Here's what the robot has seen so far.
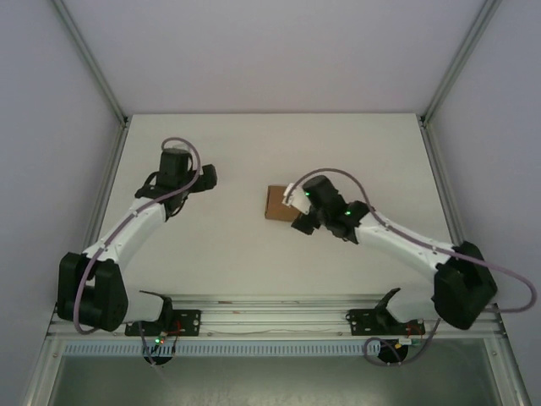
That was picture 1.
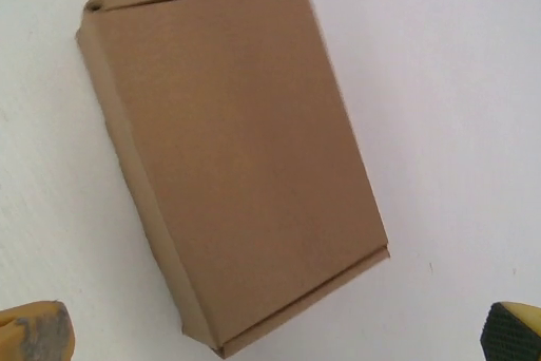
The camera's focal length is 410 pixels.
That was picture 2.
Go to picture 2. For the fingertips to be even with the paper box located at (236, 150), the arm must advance 0.09 m.
